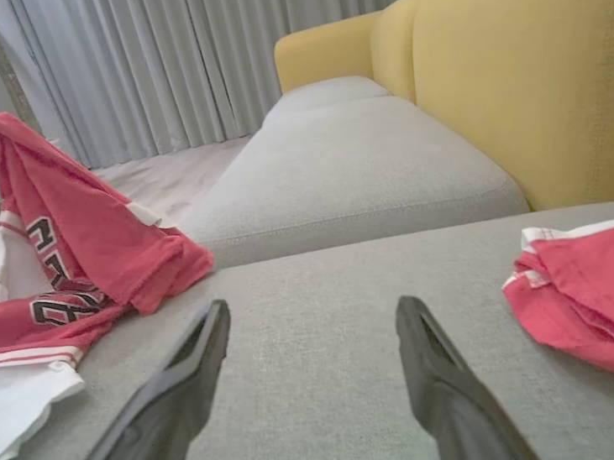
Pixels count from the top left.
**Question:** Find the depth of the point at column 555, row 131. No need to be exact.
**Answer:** 22in

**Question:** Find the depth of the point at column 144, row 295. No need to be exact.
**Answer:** 14in

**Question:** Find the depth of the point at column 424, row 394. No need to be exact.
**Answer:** 3in

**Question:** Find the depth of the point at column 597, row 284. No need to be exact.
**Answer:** 9in

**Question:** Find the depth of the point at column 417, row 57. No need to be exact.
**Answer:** 56in

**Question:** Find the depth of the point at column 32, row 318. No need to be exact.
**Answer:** 12in

